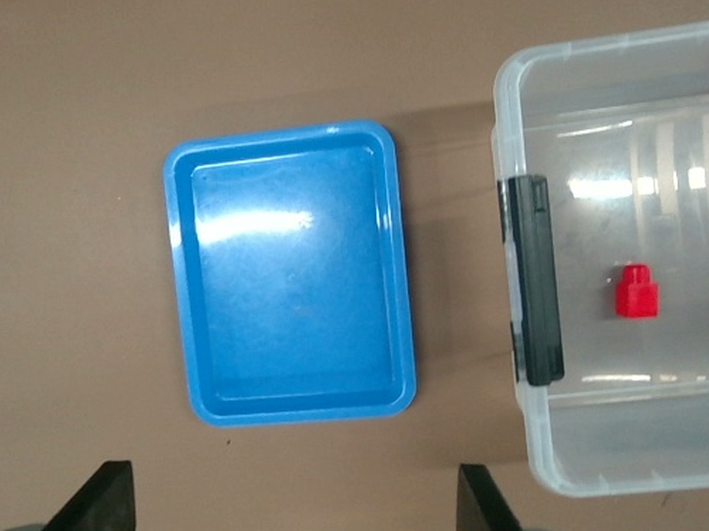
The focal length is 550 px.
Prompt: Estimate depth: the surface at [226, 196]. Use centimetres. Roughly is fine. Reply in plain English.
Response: The surface at [226, 196] is at a depth of 64 cm.

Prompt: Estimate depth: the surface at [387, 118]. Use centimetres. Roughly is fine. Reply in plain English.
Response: The surface at [387, 118] is at a depth of 64 cm.

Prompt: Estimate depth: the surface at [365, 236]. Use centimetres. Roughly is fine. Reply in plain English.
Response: The surface at [365, 236] is at a depth of 64 cm.

